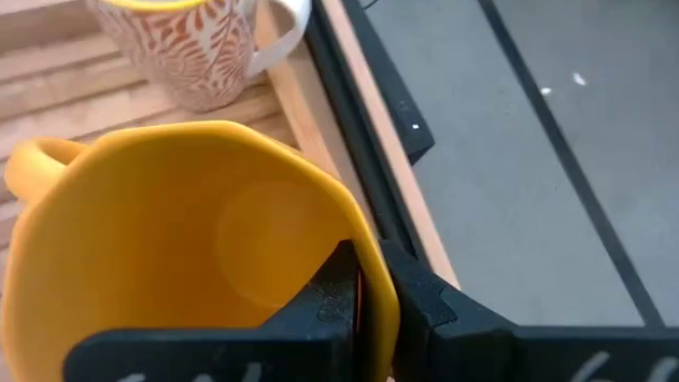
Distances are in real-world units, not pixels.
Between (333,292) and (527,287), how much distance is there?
1174 millimetres

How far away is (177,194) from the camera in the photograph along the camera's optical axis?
11.3 cm

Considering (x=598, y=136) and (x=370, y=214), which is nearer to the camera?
(x=370, y=214)

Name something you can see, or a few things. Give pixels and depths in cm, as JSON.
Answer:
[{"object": "leaf-patterned white mug", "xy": [200, 46], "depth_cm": 17.0}]

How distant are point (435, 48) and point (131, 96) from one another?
119.0 cm

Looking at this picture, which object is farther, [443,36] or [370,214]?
[443,36]

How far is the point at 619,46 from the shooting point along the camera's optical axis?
4.476ft

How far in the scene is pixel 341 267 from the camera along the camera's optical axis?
0.279ft

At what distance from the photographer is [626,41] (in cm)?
137.6

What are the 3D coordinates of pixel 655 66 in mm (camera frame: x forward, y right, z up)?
(1363, 1225, 483)

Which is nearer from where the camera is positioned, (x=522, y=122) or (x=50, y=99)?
(x=50, y=99)

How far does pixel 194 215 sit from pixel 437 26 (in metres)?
1.34

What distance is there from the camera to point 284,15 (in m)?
0.26

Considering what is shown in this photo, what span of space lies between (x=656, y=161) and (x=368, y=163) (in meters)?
1.51

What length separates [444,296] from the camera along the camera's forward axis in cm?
7.0

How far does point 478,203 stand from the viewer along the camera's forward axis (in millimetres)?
1107

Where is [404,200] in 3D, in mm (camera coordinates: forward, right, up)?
(235, 43, -6)

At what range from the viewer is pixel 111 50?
239 mm
